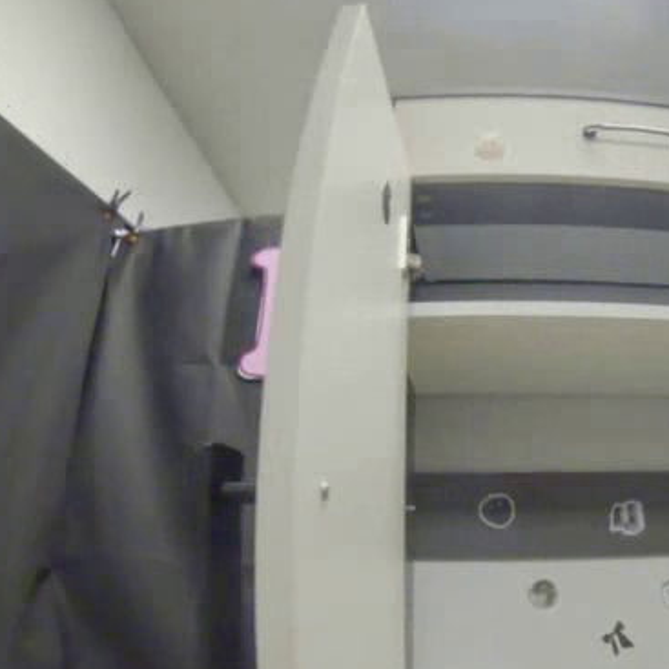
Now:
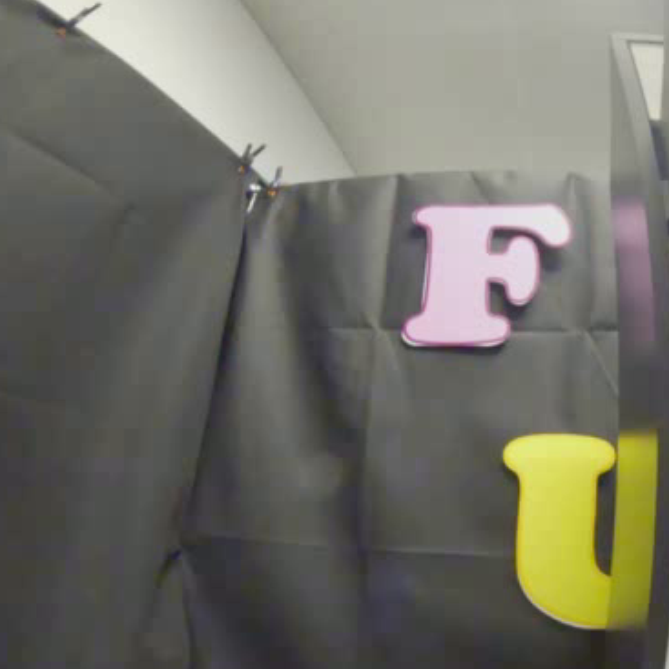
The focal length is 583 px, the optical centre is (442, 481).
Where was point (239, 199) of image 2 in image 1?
[105, 245]
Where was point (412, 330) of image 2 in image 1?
[246, 365]
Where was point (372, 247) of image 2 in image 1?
[216, 288]
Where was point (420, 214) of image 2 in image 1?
[257, 256]
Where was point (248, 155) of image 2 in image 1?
[115, 202]
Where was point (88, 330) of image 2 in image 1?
out of view
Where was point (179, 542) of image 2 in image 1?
[50, 559]
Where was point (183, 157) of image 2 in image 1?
[52, 209]
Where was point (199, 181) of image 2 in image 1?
[67, 230]
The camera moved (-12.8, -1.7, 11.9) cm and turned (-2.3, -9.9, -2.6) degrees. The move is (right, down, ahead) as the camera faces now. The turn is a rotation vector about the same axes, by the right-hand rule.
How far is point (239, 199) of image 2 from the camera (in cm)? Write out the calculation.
Match in image 1: (105, 245)
Lens distortion: too large to triangulate
Estimated depth ≈ 108.7 cm
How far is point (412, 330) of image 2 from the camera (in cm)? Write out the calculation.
Match in image 1: (246, 365)
Lens distortion: too large to triangulate
Estimated depth ≈ 98.6 cm
